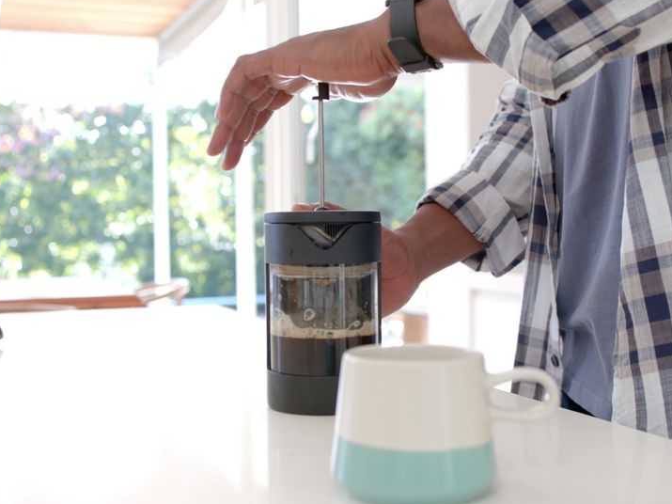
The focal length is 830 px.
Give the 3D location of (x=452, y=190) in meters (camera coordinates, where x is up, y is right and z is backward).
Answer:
(0.09, 0.17, -1.18)

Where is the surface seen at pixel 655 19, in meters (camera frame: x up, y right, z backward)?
(0.19, 0.27, -0.70)

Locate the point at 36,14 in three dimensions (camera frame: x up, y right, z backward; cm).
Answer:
(158, -200, -557)

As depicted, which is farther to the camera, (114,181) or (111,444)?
(114,181)

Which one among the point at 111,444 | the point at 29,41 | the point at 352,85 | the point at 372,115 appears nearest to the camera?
the point at 111,444

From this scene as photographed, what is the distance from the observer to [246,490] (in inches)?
21.0

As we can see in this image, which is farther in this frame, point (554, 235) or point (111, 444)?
point (554, 235)

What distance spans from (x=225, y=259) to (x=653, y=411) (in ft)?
27.0

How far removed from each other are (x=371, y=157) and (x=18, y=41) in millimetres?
4900

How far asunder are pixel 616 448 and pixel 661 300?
0.30 m

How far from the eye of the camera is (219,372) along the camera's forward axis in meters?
0.97

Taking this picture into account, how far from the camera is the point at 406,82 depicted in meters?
8.51

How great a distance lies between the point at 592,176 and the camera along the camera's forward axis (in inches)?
41.3

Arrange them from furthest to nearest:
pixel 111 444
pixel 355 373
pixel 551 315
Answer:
pixel 551 315 → pixel 111 444 → pixel 355 373

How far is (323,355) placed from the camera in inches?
28.4

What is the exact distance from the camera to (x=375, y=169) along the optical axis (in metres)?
10.0

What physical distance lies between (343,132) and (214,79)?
11.8 feet

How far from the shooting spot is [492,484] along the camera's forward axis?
505mm

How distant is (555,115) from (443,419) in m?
0.75

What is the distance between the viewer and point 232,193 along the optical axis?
849 cm

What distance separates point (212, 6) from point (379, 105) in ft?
15.5

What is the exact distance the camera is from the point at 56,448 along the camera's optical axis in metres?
0.66

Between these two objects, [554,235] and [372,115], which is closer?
[554,235]
